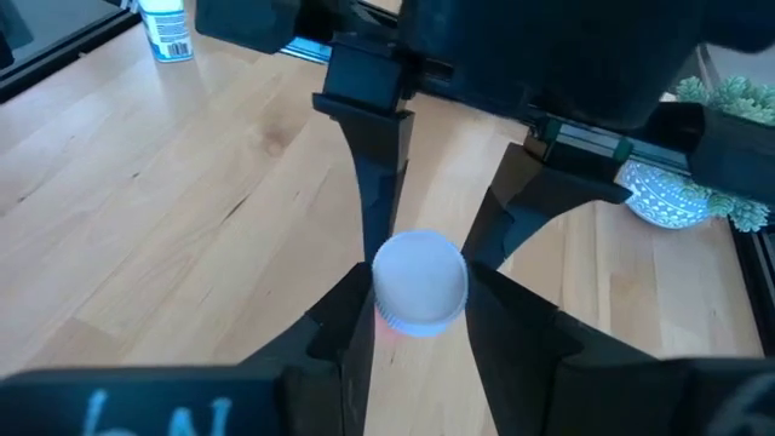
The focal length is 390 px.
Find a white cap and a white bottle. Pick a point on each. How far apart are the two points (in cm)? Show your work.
White cap: pixel (418, 265), depth: about 10.1 cm
White bottle: pixel (176, 49), depth: about 40.6 cm
Gap across the image: about 29.4 cm
Depth gap = 40.6 - 10.1 = 30.5 cm
Distance = sqrt(gap across the image^2 + depth gap^2) = sqrt(29.4^2 + 30.5^2) = 42.4 cm
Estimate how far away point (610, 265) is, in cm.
37.6
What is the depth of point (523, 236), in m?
0.139
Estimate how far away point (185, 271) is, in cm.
28.8
